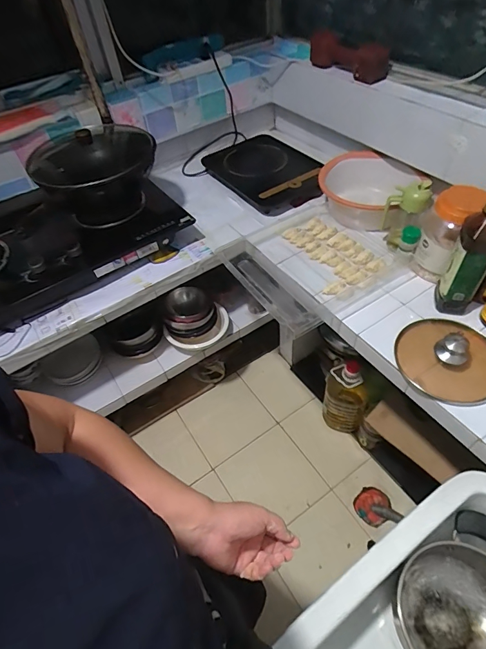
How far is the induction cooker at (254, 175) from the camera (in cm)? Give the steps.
Opposite edges: (216, 151), (309, 201)
Physical size ~ 34.8 cm
Apparent size = sqrt((309 - 216)**2 + (201 - 151)**2) = 106 px
Focal length ~ 370 px
Distance from the camera = focal length * physical size / apparent size = 370 * 34.8 / 106 = 121.5 cm
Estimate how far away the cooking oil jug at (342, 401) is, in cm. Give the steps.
Opposite edges: (351, 360), (342, 432)
Physical size ~ 25.8 cm
Apparent size = sqrt((351 - 342)**2 + (432 - 360)**2) = 73 px
Distance from the camera = focal length * physical size / apparent size = 370 * 25.8 / 73 = 130.8 cm
